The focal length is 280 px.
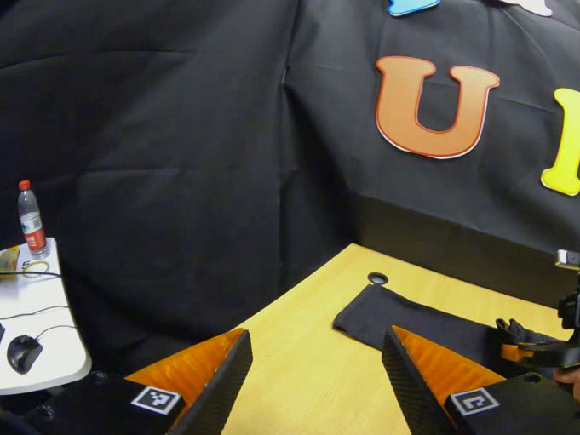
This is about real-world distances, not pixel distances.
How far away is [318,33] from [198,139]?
47.4 cm

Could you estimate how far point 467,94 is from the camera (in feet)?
1.58

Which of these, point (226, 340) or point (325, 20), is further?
point (325, 20)

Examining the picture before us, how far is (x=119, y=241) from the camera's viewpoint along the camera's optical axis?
0.57 m

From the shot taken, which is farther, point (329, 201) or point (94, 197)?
point (329, 201)

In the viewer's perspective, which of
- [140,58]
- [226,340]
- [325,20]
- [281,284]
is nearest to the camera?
[226,340]

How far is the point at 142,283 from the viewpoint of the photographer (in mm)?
642

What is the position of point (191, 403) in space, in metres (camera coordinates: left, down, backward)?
(0.039, 0.074, -0.071)

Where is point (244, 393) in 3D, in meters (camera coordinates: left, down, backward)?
(0.074, 0.281, -0.308)

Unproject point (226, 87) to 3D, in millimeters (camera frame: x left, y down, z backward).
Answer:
(169, -366, -596)

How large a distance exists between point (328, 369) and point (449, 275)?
0.48 m

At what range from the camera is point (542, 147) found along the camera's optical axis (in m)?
0.39

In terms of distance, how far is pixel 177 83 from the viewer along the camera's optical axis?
1.711 feet

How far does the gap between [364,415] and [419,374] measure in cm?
30.4

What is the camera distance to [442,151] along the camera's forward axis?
1.825ft

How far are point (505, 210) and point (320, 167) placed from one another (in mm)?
513

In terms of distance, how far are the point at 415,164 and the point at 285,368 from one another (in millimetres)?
574

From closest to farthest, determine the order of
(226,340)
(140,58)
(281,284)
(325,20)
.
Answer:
(226,340) < (140,58) < (325,20) < (281,284)

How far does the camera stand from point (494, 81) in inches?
16.72

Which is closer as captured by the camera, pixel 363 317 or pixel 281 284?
pixel 363 317

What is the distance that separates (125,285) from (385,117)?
84.1 centimetres

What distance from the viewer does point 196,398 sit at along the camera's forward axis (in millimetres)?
75

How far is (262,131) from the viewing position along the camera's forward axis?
0.71 m
